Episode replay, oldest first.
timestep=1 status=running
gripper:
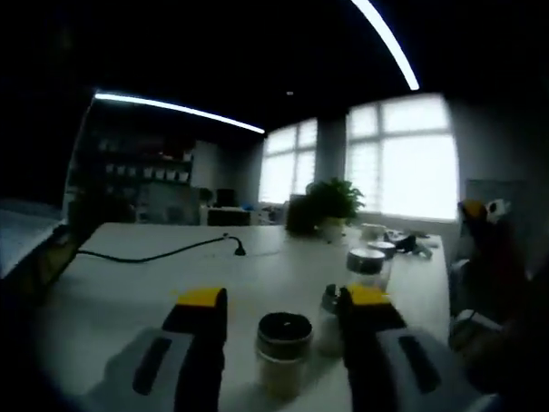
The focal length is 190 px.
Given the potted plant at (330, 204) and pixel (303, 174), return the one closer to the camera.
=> The potted plant at (330, 204)
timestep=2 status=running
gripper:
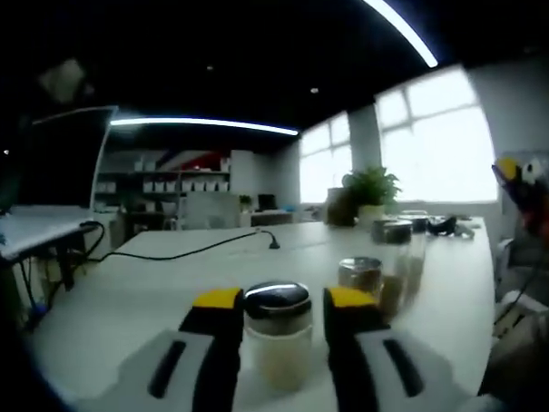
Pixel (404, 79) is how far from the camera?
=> 193.1 centimetres
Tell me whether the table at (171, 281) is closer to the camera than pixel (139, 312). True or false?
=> False
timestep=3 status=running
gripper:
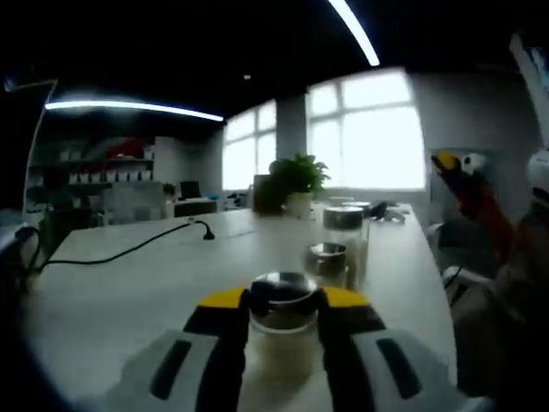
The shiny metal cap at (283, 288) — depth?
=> 11.4 centimetres
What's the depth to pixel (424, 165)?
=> 182.4 centimetres
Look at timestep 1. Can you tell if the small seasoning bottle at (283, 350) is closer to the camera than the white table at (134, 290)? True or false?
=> True
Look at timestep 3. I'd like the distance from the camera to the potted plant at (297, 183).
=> 110.9 centimetres
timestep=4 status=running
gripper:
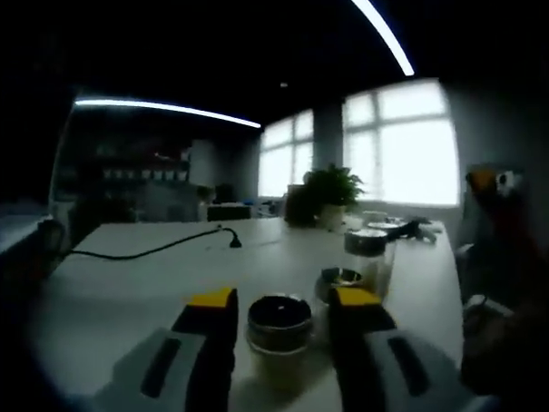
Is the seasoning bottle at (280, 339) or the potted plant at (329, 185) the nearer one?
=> The seasoning bottle
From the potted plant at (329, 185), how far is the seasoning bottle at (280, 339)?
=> 103.6 centimetres
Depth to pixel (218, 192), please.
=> 355.2 centimetres
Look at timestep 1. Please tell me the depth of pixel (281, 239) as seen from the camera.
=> 100.0 centimetres
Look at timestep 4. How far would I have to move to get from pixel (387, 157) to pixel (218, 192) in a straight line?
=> 299.1 centimetres
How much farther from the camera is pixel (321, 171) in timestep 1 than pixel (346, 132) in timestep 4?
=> 54.7 centimetres
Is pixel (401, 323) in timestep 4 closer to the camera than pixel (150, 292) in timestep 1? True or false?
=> True
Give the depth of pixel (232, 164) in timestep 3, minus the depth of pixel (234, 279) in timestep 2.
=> 413.5 centimetres
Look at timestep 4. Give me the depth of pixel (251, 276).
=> 37.1 centimetres
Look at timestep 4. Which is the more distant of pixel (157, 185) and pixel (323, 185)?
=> Pixel (157, 185)
